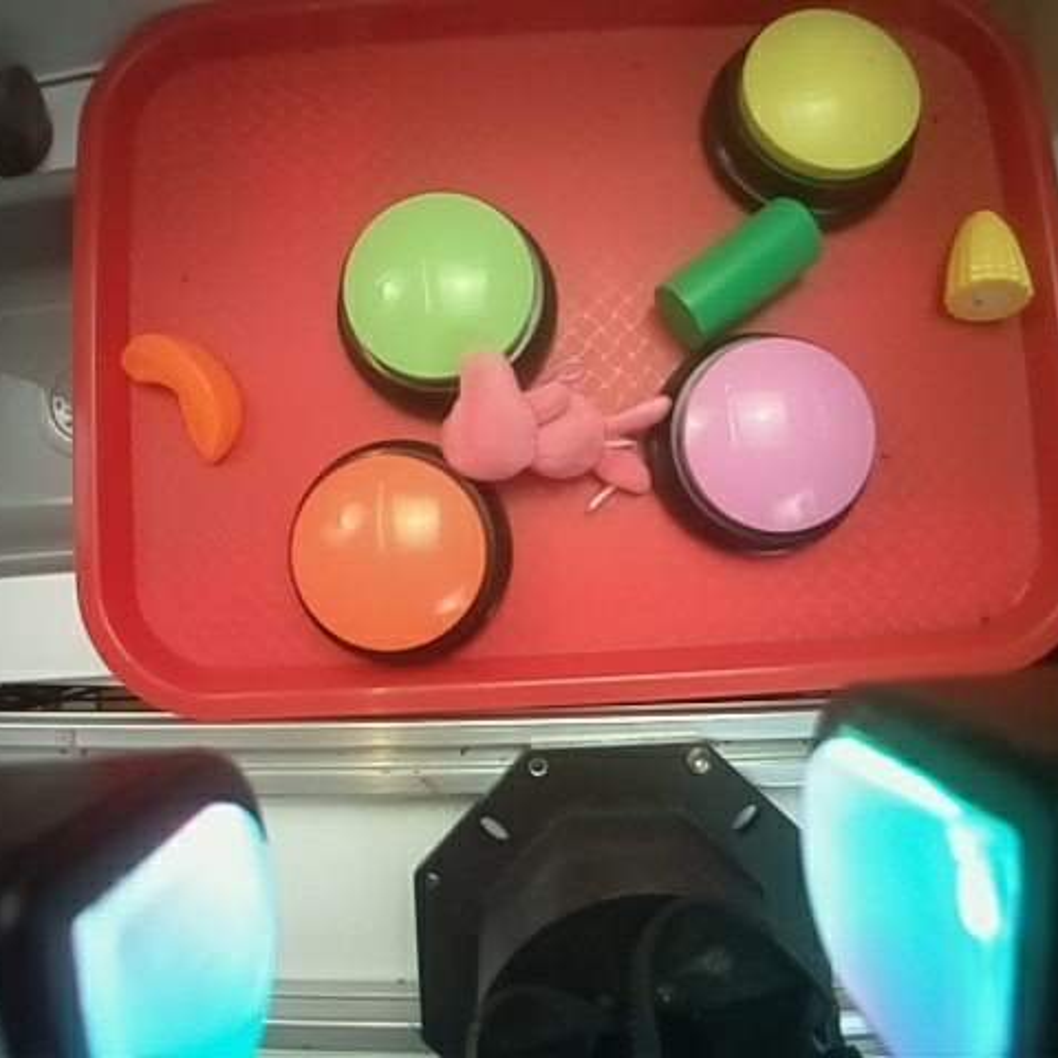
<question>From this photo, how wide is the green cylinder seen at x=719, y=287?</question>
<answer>2.8 cm</answer>
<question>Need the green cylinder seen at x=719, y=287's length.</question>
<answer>6.5 cm</answer>
